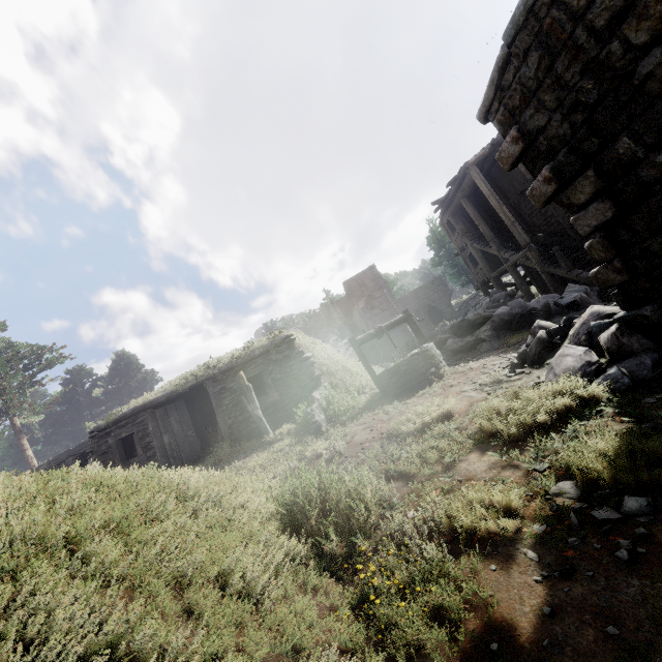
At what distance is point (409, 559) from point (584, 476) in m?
1.84

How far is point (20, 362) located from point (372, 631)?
105 ft

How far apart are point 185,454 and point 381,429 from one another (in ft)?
29.1

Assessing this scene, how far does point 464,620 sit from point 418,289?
35.5m

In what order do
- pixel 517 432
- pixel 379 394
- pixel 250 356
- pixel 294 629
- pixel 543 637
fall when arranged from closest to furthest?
pixel 543 637
pixel 294 629
pixel 517 432
pixel 379 394
pixel 250 356

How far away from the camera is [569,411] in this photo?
4.31 m

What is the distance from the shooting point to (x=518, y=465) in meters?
3.74

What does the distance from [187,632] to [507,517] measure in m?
2.74

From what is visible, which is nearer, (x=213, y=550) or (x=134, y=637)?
(x=134, y=637)

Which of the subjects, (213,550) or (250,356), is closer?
(213,550)

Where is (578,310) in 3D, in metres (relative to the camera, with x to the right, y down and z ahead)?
(7.09, -0.58, 9.47)

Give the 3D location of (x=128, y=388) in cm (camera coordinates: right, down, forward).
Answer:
(-2793, 793, 4572)

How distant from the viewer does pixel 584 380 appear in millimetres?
4535

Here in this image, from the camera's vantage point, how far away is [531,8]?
4.11m

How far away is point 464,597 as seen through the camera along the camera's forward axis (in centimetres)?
248

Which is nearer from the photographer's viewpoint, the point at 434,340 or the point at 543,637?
the point at 543,637

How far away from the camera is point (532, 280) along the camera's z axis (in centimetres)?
2100

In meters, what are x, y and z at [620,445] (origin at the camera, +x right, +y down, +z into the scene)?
(2.74, 1.09, 3.14)

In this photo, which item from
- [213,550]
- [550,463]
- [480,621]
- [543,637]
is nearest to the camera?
[543,637]

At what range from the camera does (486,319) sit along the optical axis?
11648 millimetres

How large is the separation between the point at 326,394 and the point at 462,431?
520 cm

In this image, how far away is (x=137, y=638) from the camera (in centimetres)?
183

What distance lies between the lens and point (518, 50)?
4551mm
